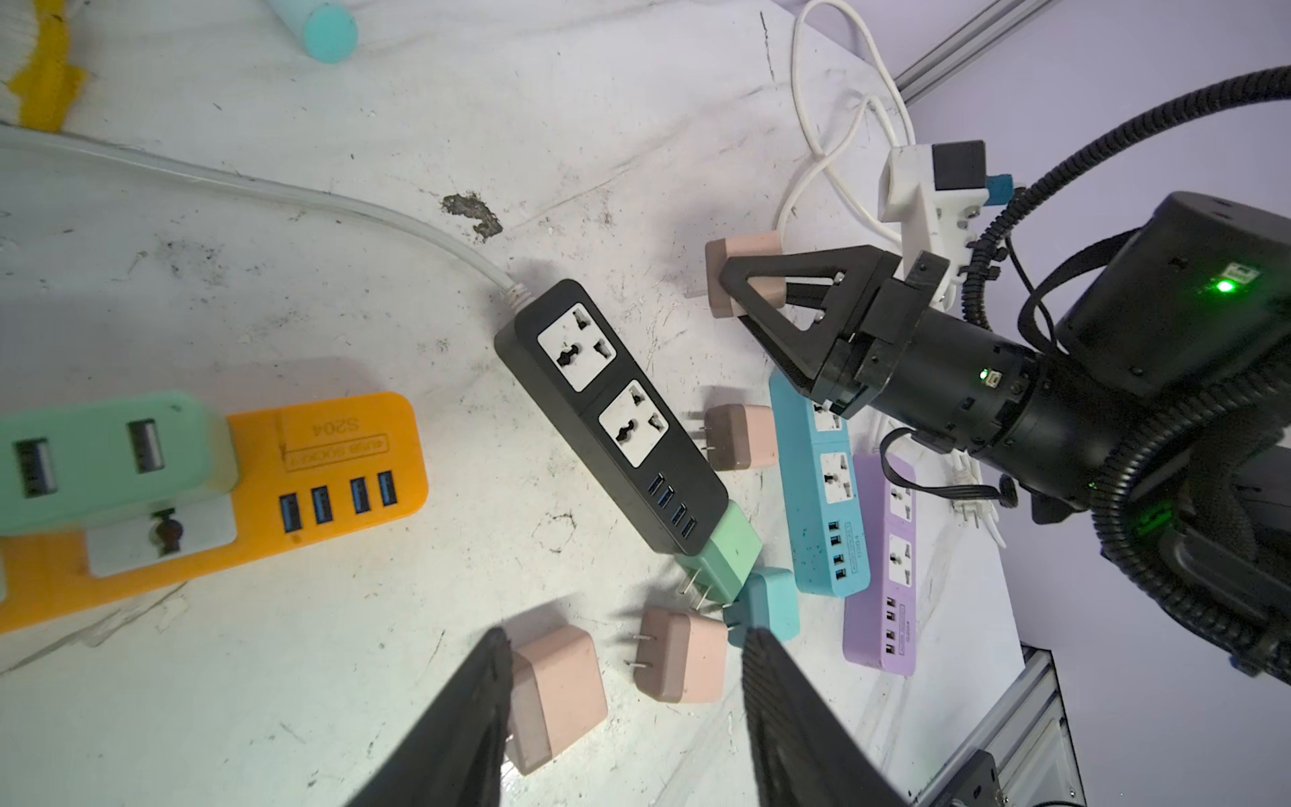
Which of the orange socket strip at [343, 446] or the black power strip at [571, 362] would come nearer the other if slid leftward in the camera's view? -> the black power strip
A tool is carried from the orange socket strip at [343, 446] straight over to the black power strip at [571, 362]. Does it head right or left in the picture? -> right
